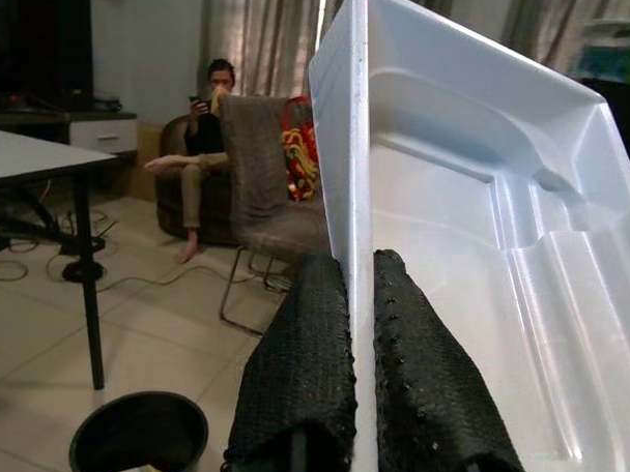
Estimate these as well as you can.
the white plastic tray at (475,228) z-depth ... 0.171 metres
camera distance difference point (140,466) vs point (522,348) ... 0.814 metres
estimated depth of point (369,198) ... 0.087 metres
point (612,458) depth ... 0.133 metres
